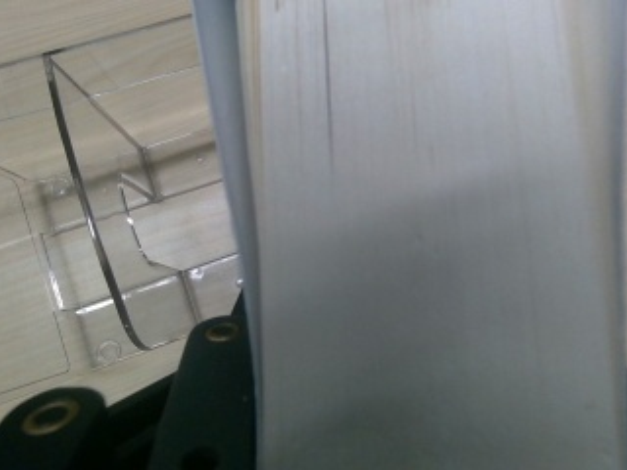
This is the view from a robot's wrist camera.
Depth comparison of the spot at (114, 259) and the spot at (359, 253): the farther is the spot at (114, 259).
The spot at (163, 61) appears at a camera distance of 0.227 metres.
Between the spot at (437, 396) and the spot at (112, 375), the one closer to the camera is the spot at (437, 396).
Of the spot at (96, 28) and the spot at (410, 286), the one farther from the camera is the spot at (96, 28).
